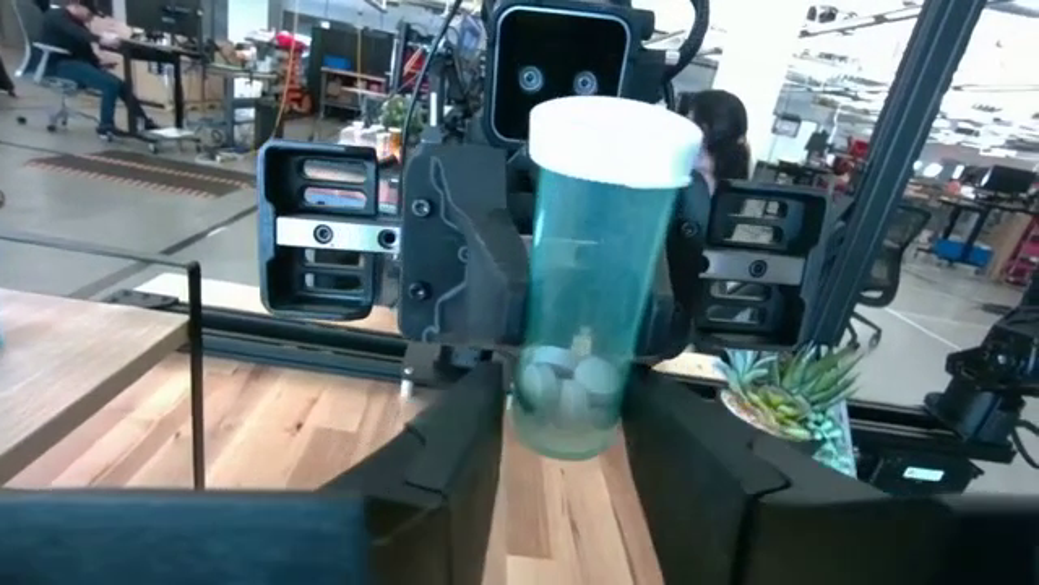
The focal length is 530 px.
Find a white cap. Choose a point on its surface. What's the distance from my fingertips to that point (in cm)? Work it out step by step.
Where the fingertips would meet: pixel (571, 389), depth ≈ 11.0 cm
White cap: pixel (614, 140), depth ≈ 8.0 cm
Forward = object depth - fingertip depth = 8.0 - 11.0 = -3.0 cm
Right of the fingertips ≈ 0.4 cm
Down from the fingertips ≈ -4.3 cm
Total distance = sqrt(forward^2 + right^2 + down^2) = sqrt((-3.0)^2 + 0.4^2 + (-4.3)^2) = 5.3 cm
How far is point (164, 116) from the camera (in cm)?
471.5
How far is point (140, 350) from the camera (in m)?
0.26
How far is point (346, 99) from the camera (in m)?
4.53
